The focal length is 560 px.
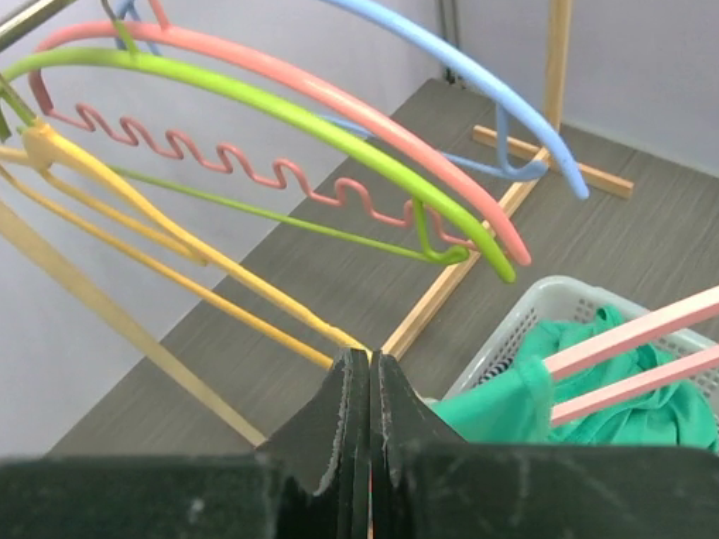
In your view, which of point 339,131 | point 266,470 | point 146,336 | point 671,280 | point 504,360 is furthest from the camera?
point 671,280

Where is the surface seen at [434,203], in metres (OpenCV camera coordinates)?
(0.039, -0.034, 0.290)

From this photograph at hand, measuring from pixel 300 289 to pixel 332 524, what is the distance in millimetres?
799

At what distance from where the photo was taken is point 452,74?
107.0 centimetres

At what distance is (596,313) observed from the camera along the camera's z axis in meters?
0.58

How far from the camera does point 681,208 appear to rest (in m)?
0.77

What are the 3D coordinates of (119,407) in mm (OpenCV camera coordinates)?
(-343, 197, 795)

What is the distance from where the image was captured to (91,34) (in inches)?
13.50

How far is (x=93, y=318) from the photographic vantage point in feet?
2.44

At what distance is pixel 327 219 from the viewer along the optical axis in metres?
0.92

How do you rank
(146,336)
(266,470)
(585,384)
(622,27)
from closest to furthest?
(266,470) → (146,336) → (585,384) → (622,27)

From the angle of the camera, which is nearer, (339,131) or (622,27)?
(339,131)

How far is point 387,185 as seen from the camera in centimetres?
92.7

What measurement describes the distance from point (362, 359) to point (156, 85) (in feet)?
2.07

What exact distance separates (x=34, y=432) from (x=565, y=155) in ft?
2.51

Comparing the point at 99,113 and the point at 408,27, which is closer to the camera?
the point at 408,27

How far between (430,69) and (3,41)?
34.83 inches

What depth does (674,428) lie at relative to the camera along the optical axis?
44.8 centimetres

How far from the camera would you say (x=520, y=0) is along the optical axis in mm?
880

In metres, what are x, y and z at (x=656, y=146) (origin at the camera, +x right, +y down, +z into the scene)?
(0.468, -0.195, 0.860)

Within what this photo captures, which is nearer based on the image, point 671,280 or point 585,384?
point 585,384

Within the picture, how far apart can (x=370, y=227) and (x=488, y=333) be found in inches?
10.41

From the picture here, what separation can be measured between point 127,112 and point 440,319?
1.525ft
